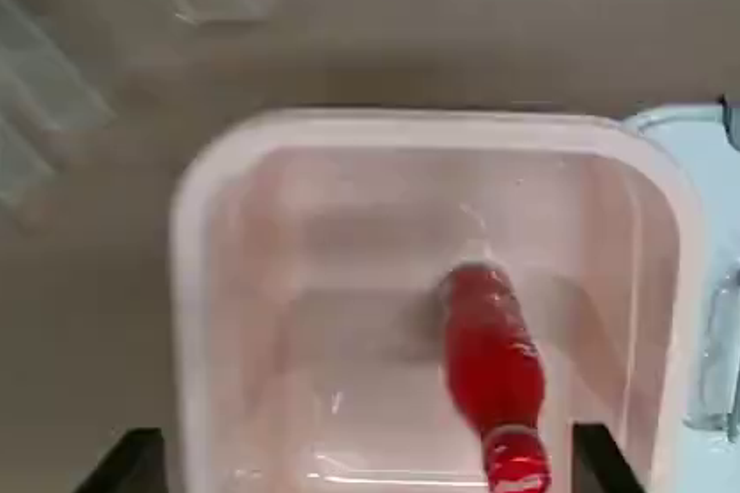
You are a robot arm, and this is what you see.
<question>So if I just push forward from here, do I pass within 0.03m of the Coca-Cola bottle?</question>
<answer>No.</answer>
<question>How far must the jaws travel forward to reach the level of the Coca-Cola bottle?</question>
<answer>About 0.194m.</answer>
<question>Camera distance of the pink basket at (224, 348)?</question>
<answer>About 0.344m.</answer>
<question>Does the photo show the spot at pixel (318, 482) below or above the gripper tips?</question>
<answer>Below.</answer>
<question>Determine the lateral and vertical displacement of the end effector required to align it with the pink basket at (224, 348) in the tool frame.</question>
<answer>Left 0.086m, down 0.047m.</answer>
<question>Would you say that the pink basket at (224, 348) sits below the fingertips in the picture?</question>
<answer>No.</answer>
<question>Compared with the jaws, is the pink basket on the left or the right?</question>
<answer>Left.</answer>
